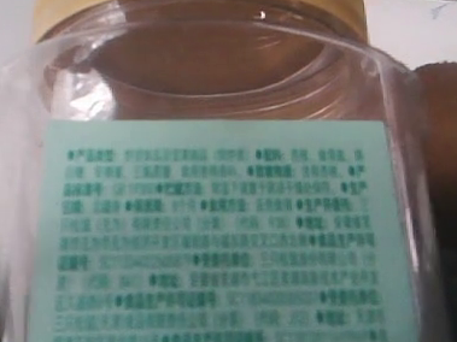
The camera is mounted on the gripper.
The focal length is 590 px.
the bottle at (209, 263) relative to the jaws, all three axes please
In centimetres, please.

0.1 to the left, 2.8 up, 3.3 back

